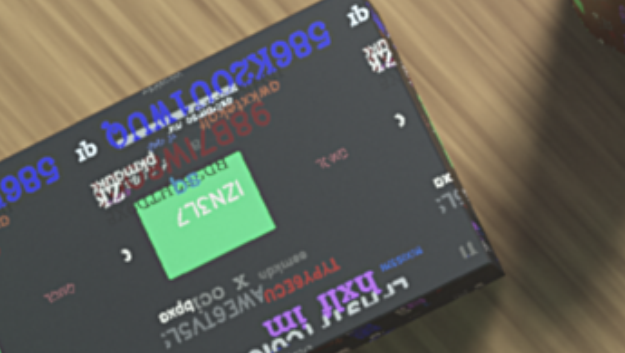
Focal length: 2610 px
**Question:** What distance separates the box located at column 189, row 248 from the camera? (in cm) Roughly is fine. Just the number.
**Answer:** 80

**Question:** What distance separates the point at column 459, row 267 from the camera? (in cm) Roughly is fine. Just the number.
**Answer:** 78

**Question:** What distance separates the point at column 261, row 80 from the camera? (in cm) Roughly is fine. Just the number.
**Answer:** 80

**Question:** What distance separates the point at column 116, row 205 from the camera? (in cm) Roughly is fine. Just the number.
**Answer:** 80

